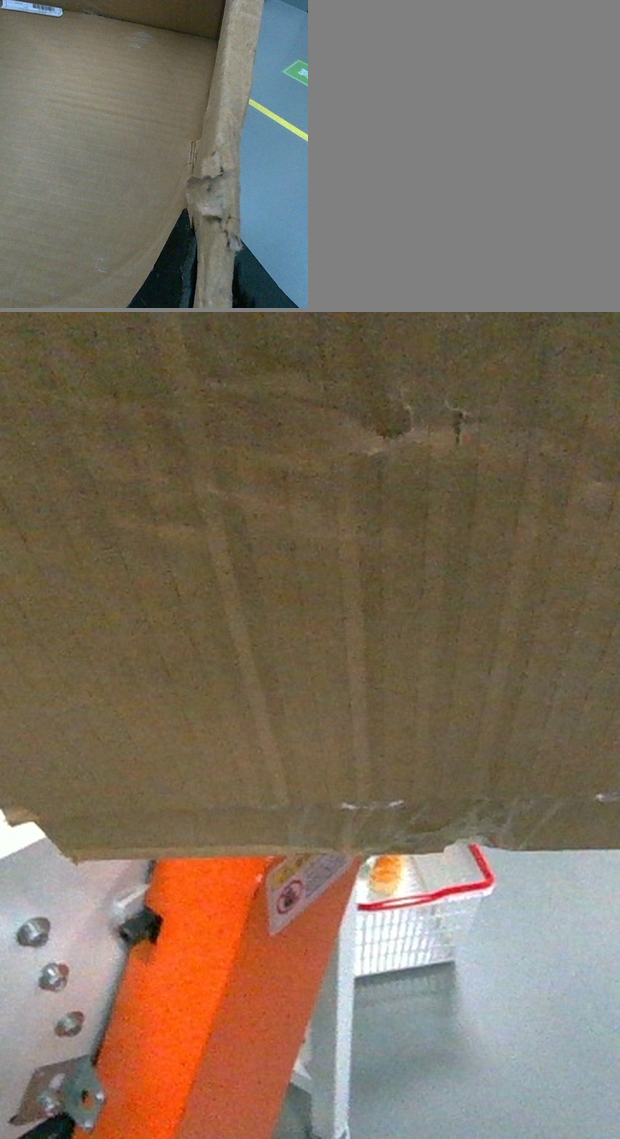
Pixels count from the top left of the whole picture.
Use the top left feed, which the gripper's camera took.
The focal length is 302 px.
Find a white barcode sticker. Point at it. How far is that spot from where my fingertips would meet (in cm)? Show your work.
Where the fingertips would meet: pixel (200, 215), depth ≈ 10.1 cm
White barcode sticker: pixel (32, 8), depth ≈ 31.1 cm
Forward = object depth − fingertip depth = 31.1 − 10.1 = 21.0 cm
Right of the fingertips ≈ -15.6 cm
Down from the fingertips ≈ -16.7 cm
Total distance = √(forward² + right² + down²) = √(21.0² + (-15.6)² + (-16.7)²) = 31.0 cm
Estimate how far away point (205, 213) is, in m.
0.079
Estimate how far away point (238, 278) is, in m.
0.066
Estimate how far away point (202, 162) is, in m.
0.077
